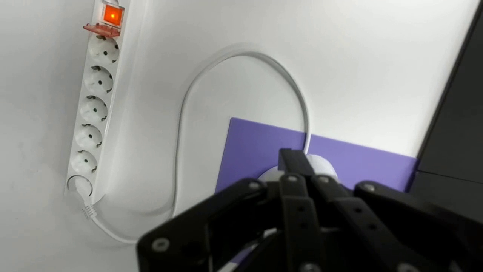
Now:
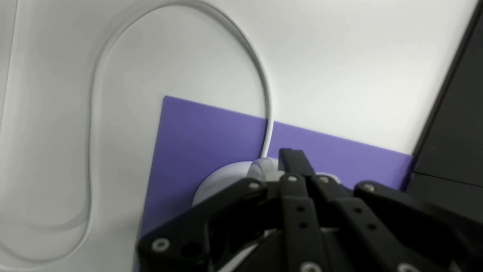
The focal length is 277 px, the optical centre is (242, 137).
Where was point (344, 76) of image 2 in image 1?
[362, 101]
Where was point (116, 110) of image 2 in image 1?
[197, 128]
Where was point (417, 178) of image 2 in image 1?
[421, 175]
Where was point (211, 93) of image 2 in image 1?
[265, 115]
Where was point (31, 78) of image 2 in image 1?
[141, 106]
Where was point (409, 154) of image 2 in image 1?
[414, 157]
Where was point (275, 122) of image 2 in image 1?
[312, 135]
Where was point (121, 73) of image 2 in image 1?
[202, 102]
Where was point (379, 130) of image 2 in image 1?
[390, 139]
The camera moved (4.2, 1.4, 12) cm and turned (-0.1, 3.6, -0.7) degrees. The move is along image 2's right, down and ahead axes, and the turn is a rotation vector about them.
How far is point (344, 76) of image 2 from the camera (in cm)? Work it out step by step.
Same point in image 1: (362, 101)
Lens distortion: small
Corrected for the turn = (362, 101) rotated by (0.1, -3.6, 0.7) degrees = (342, 103)
Parallax in y = 103 - 76 = 27 px
Pixels from centre = 103 - 137 = -34 px
Depth = (focal length * move down - pixels from centre * move ahead) / parallax = (277 * 1.4 - (-34) * 12) / 27 = (387.8 - (-408)) / 27 = 795.8 / 27 = 29.5 cm
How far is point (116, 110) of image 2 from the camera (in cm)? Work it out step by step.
Same point in image 1: (197, 128)
Lens distortion: small
Corrected for the turn = (197, 128) rotated by (0.1, -3.6, 0.7) degrees = (179, 127)
Parallax in x = 179 - 116 = 63 px
Pixels from centre = 179 - 242 = -63 px
Depth = (focal length * move right - pixels from centre * move ahead) / parallax = (277 * 4.2 - (-63) * 12) / 63 = (1163.4 - (-756)) / 63 = 1919.4 / 63 = 30.5 cm
